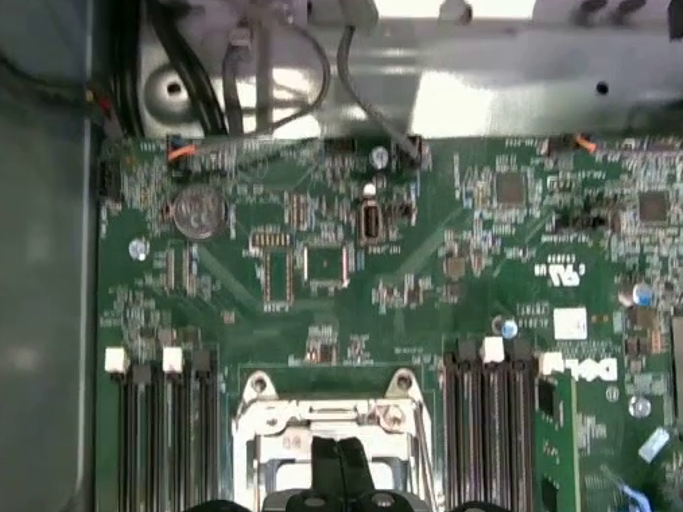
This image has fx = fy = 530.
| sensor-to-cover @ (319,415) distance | 20.1 centimetres |
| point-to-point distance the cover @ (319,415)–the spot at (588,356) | 10.8 centimetres |
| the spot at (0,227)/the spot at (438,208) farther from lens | the spot at (438,208) |
